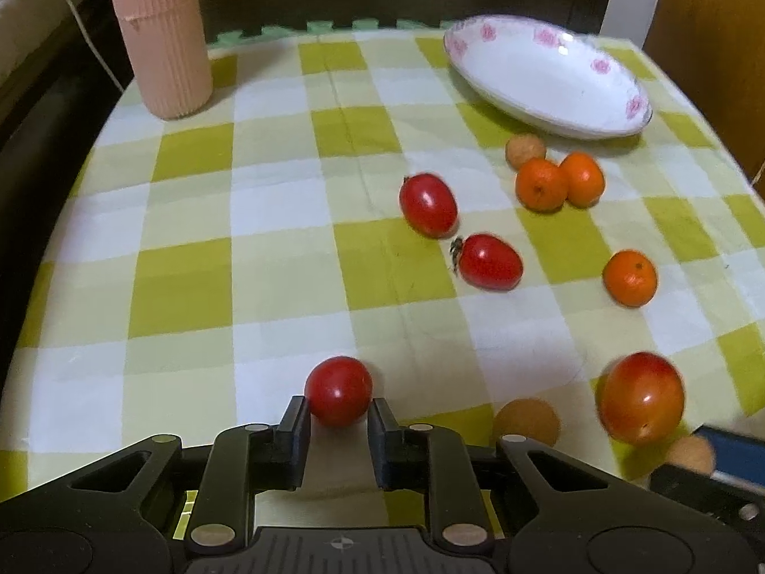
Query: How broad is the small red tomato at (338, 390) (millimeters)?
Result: 25
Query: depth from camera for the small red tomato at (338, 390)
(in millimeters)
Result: 150
